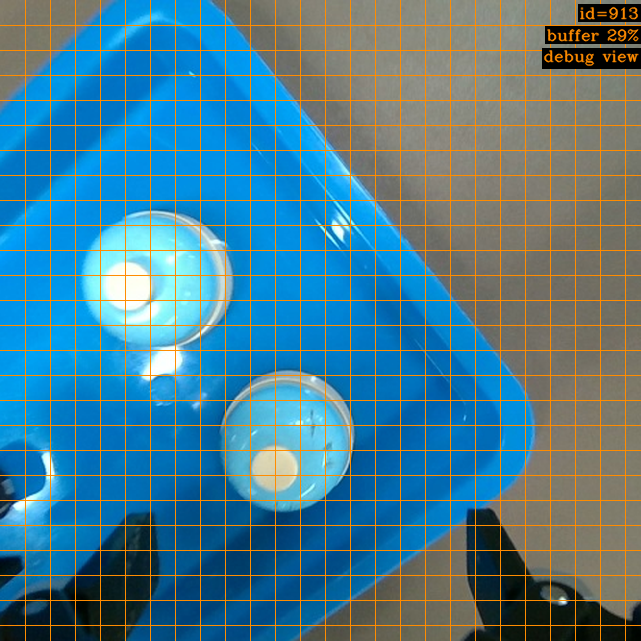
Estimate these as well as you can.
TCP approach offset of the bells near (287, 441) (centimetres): 6.3
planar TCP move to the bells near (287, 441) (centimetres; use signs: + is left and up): (1.4, 0.4)
